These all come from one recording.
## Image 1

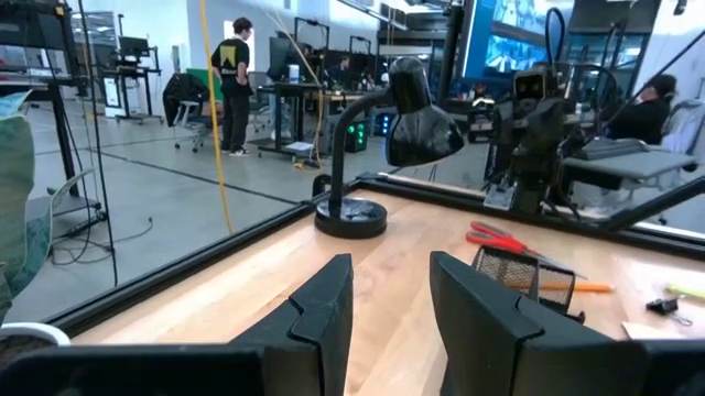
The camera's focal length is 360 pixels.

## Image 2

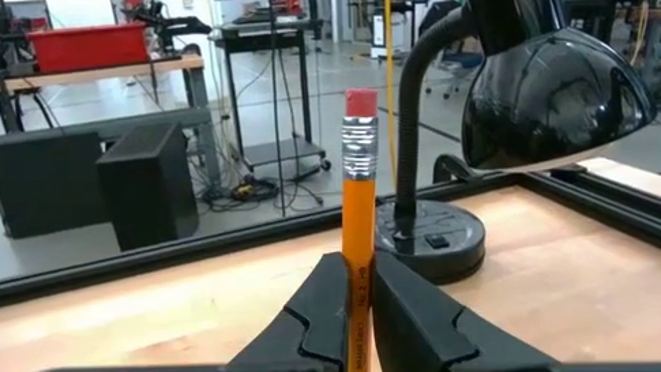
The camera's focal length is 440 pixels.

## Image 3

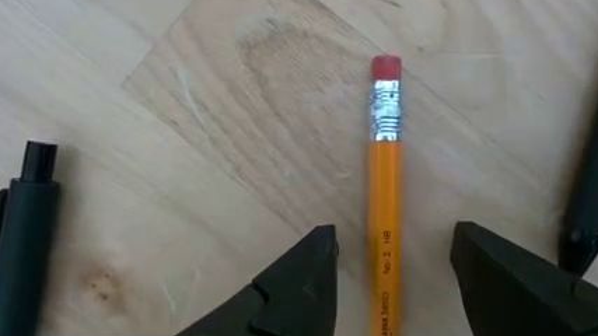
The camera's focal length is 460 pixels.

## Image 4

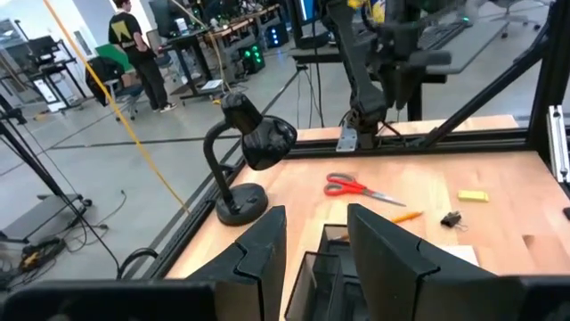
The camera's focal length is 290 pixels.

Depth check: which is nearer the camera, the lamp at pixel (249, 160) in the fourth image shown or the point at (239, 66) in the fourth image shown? lamp at pixel (249, 160) in the fourth image shown
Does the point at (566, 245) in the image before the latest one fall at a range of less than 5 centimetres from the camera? no
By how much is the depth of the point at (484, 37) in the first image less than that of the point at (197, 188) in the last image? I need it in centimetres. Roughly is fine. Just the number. 123
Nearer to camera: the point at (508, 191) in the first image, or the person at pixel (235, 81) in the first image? point at (508, 191) in the first image
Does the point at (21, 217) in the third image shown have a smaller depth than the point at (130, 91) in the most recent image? yes
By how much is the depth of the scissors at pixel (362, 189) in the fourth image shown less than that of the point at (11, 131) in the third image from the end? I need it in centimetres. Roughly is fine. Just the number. 180
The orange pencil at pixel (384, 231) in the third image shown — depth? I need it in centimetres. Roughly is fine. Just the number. 10
